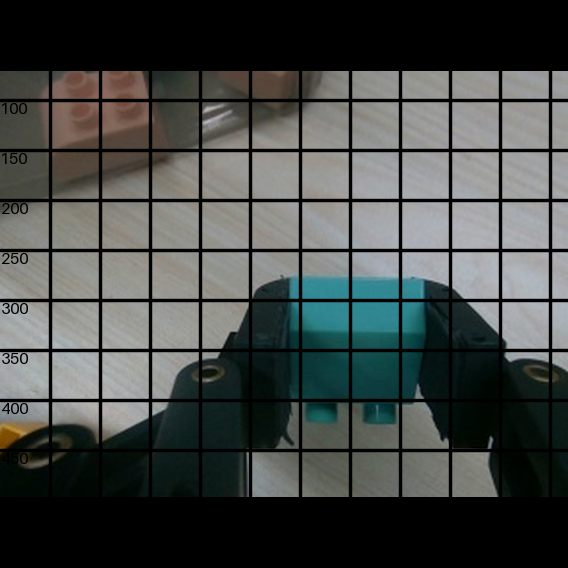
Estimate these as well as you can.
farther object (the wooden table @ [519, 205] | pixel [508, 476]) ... wooden table @ [519, 205]
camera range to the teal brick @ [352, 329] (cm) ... 8.7
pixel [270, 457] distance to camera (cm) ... 13.3
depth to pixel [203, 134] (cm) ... 17.7
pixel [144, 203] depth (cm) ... 16.9
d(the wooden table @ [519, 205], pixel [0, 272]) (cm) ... 21.6
